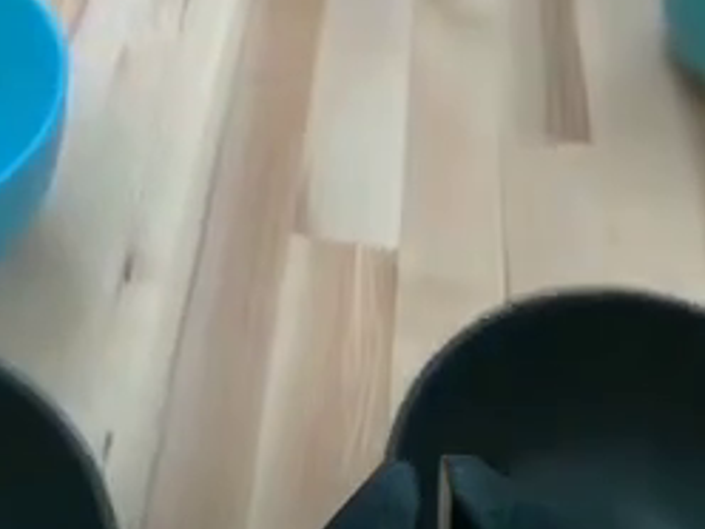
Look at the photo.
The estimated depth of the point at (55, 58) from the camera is 308 mm.
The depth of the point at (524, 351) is 276 mm.
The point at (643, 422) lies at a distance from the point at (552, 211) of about 129 mm.
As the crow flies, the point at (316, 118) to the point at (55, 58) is 136 mm.
